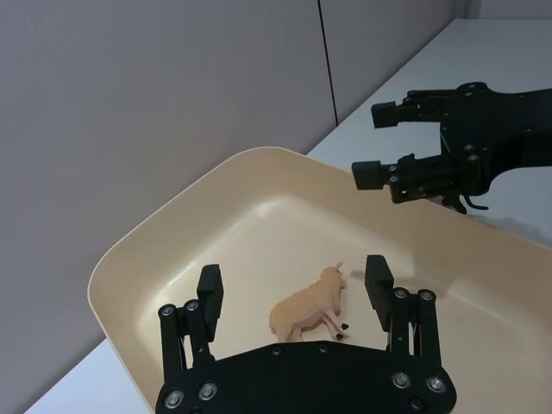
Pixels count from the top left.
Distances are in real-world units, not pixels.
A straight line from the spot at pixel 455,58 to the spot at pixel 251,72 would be 45.8 centimeters long.
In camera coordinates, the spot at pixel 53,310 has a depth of 30.3 centimeters.
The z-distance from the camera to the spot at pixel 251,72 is 37.9 centimeters.
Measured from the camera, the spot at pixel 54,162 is 26.3 centimeters away.
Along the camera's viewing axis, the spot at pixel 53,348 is 31.3 centimeters out.
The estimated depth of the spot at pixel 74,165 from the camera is 27.5 centimeters.
